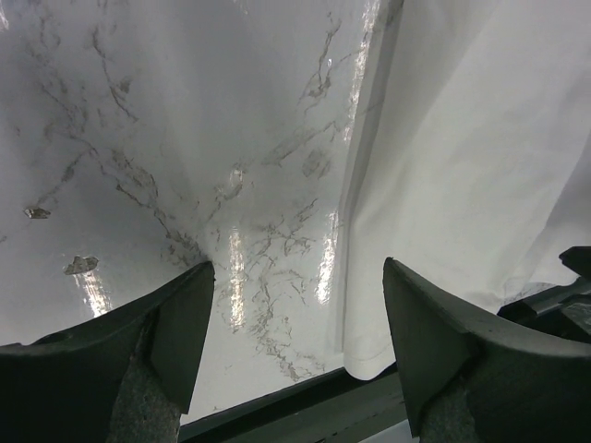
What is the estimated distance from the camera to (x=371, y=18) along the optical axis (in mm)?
117

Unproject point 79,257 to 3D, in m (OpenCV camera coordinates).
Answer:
(-0.076, 0.012, 0.124)

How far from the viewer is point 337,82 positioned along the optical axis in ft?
0.411

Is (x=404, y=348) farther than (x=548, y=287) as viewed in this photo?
No

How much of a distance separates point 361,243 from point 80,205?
120 millimetres

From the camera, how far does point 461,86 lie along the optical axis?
14.9 cm

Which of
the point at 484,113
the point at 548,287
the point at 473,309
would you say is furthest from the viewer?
the point at 548,287

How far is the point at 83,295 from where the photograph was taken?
0.134m

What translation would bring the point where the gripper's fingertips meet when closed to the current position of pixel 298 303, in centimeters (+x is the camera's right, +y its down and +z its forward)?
(0.1, 2.4, 4.3)

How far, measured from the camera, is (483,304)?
0.261 meters

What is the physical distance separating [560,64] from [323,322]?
0.177 metres

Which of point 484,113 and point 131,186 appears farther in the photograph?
point 484,113

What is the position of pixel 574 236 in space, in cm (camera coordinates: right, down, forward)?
(21.8, 1.1, 28.5)

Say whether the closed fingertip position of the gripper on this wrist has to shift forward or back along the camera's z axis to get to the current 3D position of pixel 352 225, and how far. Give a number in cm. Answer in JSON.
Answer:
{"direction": "forward", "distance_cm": 2.3}

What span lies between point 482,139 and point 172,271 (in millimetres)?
153

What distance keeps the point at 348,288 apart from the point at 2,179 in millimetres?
152

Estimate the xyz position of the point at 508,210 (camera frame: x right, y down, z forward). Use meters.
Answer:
(0.126, -0.007, 0.218)

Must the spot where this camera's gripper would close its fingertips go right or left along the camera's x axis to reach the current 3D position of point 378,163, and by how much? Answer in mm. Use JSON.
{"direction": "right", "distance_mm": 35}

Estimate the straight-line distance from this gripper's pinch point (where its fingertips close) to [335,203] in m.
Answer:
0.034

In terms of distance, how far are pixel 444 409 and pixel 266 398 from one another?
0.185 meters

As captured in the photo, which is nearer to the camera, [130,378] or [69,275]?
[130,378]

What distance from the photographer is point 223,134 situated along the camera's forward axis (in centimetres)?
12.0

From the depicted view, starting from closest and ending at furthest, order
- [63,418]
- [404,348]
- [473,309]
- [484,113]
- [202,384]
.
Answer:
[63,418] → [473,309] → [404,348] → [484,113] → [202,384]

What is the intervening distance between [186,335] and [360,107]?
0.100m

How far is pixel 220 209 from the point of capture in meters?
0.137

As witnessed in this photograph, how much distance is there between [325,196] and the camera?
155 mm

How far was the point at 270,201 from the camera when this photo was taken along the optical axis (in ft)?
0.473
